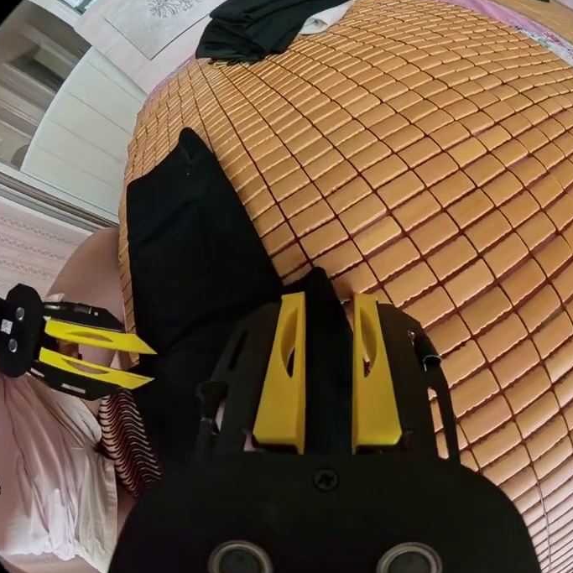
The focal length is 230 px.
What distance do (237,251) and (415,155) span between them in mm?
200

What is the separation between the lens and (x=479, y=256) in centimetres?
14.4

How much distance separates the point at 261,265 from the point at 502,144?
0.897 feet

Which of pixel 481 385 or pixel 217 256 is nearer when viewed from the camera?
pixel 481 385

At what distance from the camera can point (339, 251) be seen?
0.204 m

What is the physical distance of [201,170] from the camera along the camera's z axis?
28.0 centimetres

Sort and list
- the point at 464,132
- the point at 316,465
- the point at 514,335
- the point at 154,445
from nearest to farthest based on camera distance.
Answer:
the point at 316,465 → the point at 514,335 → the point at 464,132 → the point at 154,445

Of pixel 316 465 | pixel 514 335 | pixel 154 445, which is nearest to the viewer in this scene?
pixel 316 465

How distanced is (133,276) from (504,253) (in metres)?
0.447

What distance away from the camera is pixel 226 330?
0.225m

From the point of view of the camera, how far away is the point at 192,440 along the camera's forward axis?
0.228m

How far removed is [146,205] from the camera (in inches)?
13.28

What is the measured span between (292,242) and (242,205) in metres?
0.070

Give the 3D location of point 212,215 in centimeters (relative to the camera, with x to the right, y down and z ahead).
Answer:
(-8.5, -8.0, 25.8)

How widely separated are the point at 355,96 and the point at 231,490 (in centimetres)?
35.4

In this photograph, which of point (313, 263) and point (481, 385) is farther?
point (313, 263)

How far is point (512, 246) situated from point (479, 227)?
0.032 metres

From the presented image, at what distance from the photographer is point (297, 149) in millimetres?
253

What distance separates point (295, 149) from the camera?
0.254 meters

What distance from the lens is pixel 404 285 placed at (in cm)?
17.0

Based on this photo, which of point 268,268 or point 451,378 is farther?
point 268,268

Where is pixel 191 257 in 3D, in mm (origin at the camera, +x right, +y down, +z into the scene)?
(-111, -33, 266)

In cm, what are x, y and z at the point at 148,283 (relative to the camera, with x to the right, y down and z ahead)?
(-19.2, -0.6, 30.3)
